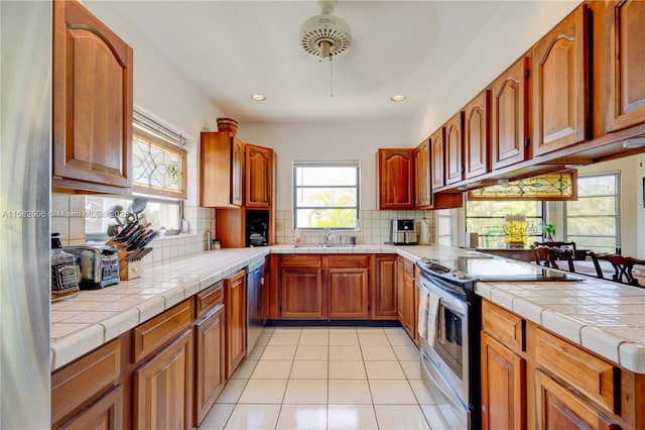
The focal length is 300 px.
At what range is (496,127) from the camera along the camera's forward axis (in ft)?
5.98

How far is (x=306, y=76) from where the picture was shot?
2.72 metres

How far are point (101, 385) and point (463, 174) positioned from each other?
241 cm

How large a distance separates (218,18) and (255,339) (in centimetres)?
255

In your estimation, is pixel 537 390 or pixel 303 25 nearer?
pixel 537 390

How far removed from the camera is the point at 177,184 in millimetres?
2836

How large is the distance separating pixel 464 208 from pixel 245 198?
2.41 metres

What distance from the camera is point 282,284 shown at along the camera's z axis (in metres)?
3.32

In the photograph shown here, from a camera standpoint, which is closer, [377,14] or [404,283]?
[377,14]

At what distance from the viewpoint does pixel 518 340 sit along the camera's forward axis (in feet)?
3.93

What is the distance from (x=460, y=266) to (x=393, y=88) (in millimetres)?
1949

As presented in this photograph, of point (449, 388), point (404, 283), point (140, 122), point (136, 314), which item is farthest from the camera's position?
point (404, 283)

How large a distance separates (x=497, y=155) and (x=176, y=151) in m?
2.66

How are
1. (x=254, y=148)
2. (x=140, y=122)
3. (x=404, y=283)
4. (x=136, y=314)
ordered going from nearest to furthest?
(x=136, y=314), (x=140, y=122), (x=404, y=283), (x=254, y=148)

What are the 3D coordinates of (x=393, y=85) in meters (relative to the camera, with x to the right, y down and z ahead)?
(0.70, -1.28, 2.93)

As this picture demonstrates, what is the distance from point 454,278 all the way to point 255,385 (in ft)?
5.22

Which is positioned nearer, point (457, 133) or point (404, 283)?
point (457, 133)

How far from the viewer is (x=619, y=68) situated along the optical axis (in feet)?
3.37

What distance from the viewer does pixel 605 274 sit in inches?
57.9

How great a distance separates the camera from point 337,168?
4.09 m

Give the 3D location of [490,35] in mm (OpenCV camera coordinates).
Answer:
(1136, -1211, 2006)

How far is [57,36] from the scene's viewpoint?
1.06m

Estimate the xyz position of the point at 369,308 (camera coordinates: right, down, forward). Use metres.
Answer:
(0.52, 1.04, 3.30)
